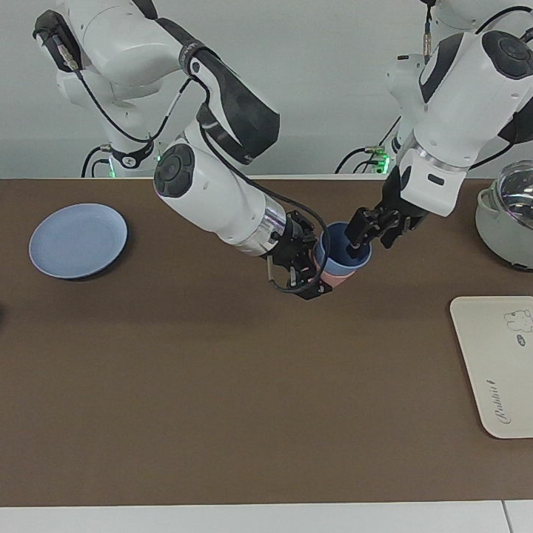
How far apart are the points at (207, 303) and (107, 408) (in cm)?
29.0
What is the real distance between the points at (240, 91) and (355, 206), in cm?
67.2
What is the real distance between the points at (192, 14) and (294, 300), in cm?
106.6
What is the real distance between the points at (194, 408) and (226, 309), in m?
0.23
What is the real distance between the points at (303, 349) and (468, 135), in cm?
56.3
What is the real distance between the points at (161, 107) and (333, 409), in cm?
136.9
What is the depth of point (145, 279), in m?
1.05
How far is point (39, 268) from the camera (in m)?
1.05
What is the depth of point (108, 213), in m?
1.14
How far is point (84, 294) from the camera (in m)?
1.02
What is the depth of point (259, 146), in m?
0.61
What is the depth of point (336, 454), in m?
0.83
